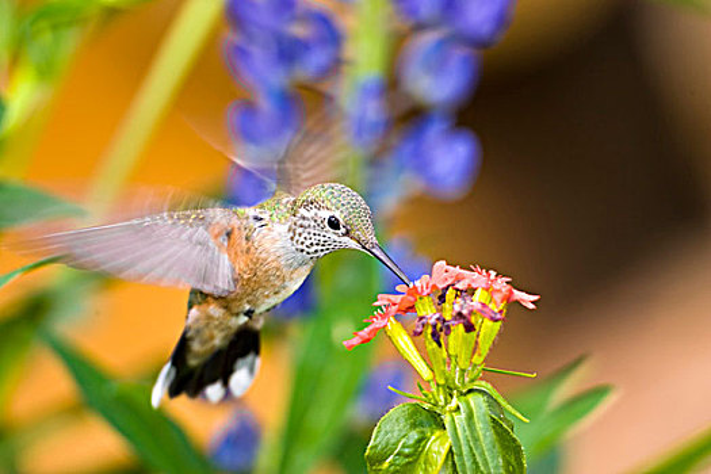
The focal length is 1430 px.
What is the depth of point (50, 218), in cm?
47.0
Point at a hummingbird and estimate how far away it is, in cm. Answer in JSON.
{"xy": [230, 264], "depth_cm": 44.3}
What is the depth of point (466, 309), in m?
0.350
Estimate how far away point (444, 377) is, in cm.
35.7
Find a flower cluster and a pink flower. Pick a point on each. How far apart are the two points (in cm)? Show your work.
Flower cluster: pixel (446, 320), depth ≈ 35.7 cm
Pink flower: pixel (439, 285), depth ≈ 35.5 cm
Gap across the image ≈ 0.9 cm
Depth gap = 35.7 − 35.5 = 0.2 cm
Straight-line distance = √(gap across the image² + depth gap²) = √(0.9² + 0.2²) = 0.9 cm
